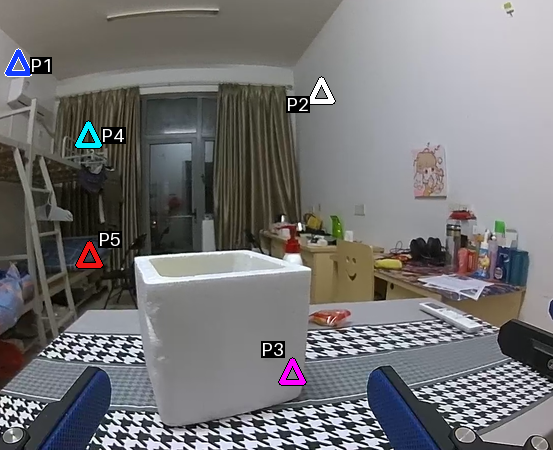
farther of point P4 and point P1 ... Point P4
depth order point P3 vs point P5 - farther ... Point P5
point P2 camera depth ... 3.31 metres
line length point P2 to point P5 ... 3.18 metres
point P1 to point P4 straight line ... 1.49 metres
